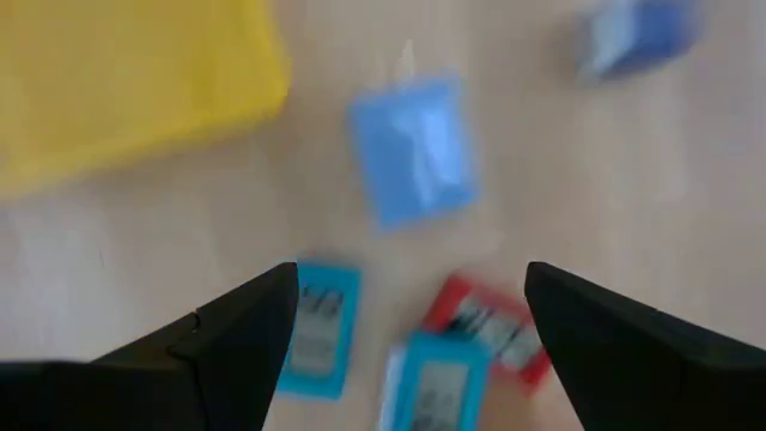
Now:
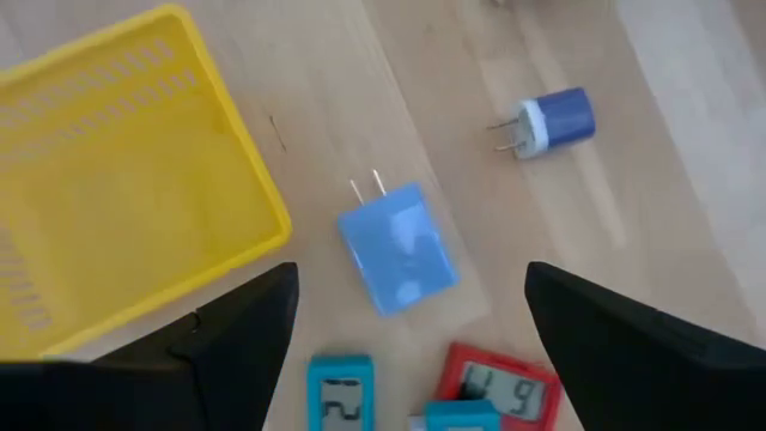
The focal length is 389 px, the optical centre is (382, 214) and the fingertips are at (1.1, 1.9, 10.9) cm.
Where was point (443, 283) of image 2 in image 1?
[454, 201]
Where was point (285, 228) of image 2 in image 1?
[282, 88]
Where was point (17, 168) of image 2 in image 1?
out of view
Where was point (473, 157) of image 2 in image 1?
[527, 61]
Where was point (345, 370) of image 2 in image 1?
[330, 281]
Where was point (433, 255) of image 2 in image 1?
[450, 166]
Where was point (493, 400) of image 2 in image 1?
[485, 340]
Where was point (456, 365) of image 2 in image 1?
[452, 296]
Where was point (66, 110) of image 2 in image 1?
out of view
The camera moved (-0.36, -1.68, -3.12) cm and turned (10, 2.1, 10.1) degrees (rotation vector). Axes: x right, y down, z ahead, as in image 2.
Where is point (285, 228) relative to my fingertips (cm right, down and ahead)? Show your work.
In image 1: (282, 88)
Lens distortion: small
With the camera's turn undone = (282, 88) rotated by (-10, -2.1, -10.1) degrees = (256, 178)
Shift in y = 178 − 228 = -50 px
Pixels from centre = 178 − 214 = -36 px
Depth = (focal length × move down − pixels from centre × move ahead) ÷ shift = (389 × (-1.68) − (-36) × (-3.12)) ÷ (-50) = (-653.52 − 112.32) ÷ (-50) = -765.84 ÷ (-50) = 15.3 cm
Right of the camera = (x − centre x) × depth ÷ focal length = (285 − 382) × 15.3 ÷ 389 = -3.8 cm
Down from the camera = (y − centre y) × depth ÷ focal length = (228 − 214) × 15.3 ÷ 389 = 0.6 cm
From the fingertips = (right, down, depth) − fingertips = (-3.8, 0.6, 15.3) − (1.1, 1.9, 10.9) = (-4.9, -1.3, 4.4) cm
Is that point where the fingertips would close? no
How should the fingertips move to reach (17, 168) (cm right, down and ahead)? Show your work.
In image 1: out of view, so can't triangulate
Depth by eye ≈ 20.4 cm
Right of the camera ≈ -19.4 cm
Down from the camera ≈ -2.4 cm
From the fingertips = (right, down, depth) − fingertips = (-19.4, -2.4, 20.4) − (1.1, 1.9, 10.9) = (-20.5, -4.3, 9.5) cm
Is that point where the fingertips would close? no
